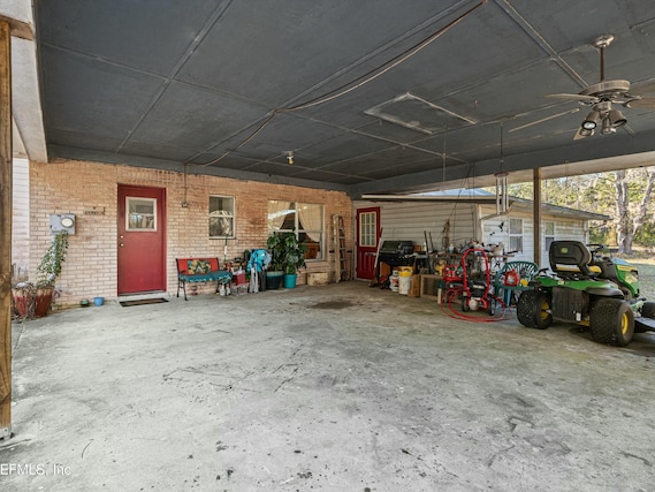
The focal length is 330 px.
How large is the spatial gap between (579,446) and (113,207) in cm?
713

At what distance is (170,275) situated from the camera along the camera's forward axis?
6778 millimetres

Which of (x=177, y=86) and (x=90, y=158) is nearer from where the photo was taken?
(x=177, y=86)

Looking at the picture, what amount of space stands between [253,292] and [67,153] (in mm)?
4345

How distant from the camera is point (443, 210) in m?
8.41

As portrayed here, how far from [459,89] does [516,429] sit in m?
3.18

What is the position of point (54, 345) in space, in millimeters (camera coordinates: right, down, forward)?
(-3128, 1133, 3664)

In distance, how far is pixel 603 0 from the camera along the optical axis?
232cm

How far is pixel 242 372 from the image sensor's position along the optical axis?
3031 mm

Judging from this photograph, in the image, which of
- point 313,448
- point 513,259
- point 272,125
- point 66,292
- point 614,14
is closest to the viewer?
point 313,448

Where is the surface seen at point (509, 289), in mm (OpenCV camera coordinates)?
(3117, 753, 5898)

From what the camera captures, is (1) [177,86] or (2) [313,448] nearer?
(2) [313,448]

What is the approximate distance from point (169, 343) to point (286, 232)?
5.31 meters

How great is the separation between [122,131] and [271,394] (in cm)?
451

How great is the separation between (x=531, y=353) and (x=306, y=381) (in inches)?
101

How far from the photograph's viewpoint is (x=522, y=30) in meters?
2.64

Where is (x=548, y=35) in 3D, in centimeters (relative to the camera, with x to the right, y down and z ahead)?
(172, -165, 270)

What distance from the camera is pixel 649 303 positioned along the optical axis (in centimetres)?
464

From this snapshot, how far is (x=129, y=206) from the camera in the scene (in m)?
6.45

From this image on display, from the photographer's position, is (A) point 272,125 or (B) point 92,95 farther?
(A) point 272,125

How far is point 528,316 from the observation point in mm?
4755

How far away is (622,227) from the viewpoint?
52.7 ft

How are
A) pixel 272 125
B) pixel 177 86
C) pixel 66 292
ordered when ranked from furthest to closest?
1. pixel 66 292
2. pixel 272 125
3. pixel 177 86
